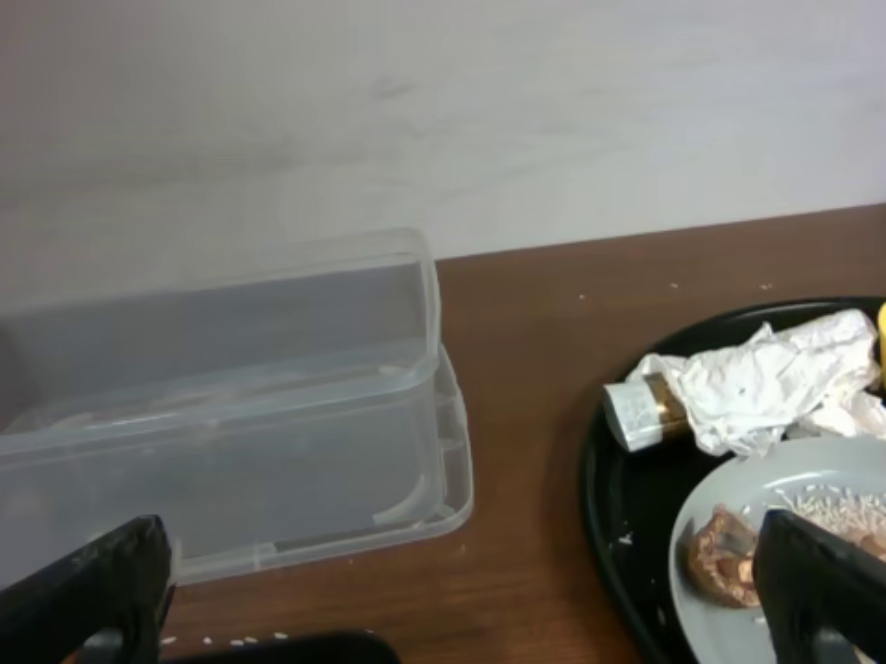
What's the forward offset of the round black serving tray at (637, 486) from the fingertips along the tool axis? Approximately 184mm
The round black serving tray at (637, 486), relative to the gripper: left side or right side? Right
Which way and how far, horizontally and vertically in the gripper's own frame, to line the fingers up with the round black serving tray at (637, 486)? Right 92mm, down 144mm
